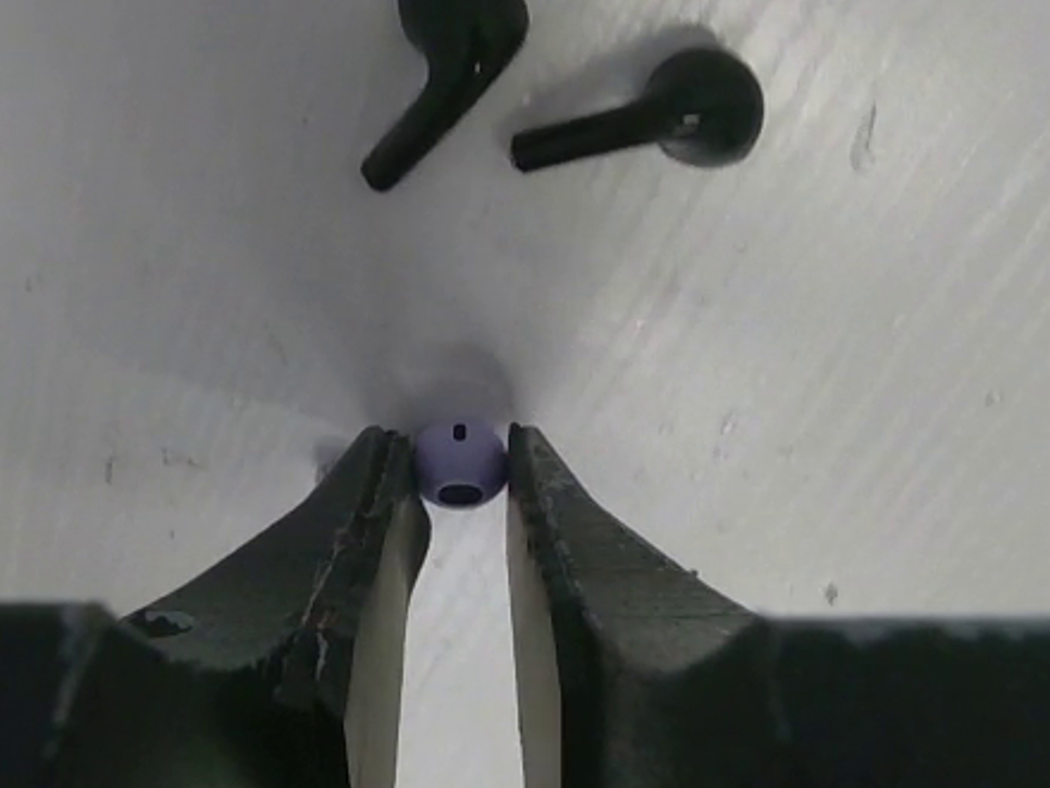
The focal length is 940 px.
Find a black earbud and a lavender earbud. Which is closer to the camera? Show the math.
Black earbud: pixel (464, 10), depth: about 11.3 cm
Lavender earbud: pixel (459, 457), depth: about 14.5 cm
Comparison: 11.3 < 14.5
Answer: black earbud
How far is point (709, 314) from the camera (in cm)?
14.2
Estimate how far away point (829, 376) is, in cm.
14.9
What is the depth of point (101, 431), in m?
0.151
